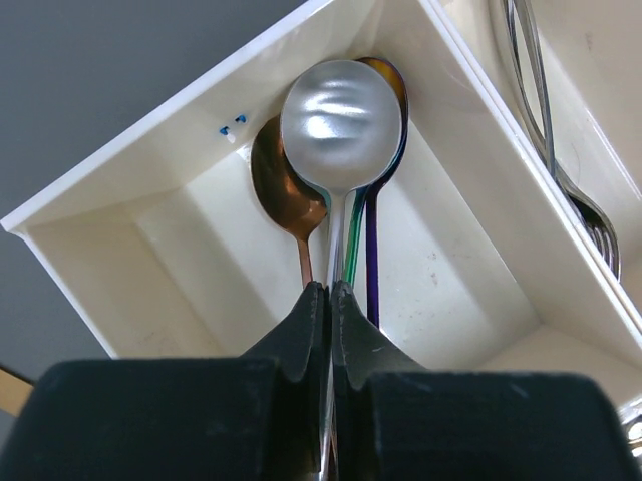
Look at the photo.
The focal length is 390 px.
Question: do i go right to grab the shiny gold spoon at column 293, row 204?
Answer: Nope.

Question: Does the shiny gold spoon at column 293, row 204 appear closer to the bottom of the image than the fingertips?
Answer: Nope.

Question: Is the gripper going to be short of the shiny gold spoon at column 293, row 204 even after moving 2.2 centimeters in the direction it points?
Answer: Yep.

